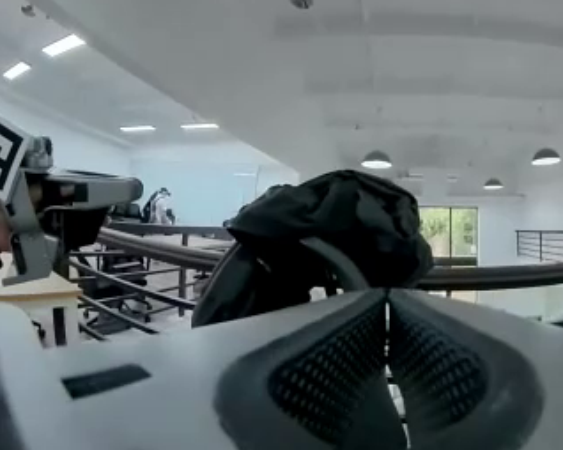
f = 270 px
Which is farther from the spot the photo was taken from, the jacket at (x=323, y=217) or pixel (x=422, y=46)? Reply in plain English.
I'd go with pixel (x=422, y=46).
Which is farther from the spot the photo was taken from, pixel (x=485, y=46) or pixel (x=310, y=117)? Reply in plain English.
I'd go with pixel (x=310, y=117).
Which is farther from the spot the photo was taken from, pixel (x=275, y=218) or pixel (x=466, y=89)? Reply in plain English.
I'd go with pixel (x=466, y=89).
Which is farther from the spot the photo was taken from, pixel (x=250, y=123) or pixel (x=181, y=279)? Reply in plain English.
I'd go with pixel (x=250, y=123).
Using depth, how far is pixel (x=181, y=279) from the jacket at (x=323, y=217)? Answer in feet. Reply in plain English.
approx 9.6 feet
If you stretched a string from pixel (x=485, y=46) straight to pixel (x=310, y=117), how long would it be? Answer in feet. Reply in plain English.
That's roughly 11.6 feet.
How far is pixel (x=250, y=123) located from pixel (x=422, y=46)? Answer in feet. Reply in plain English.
Roughly 8.6 feet.
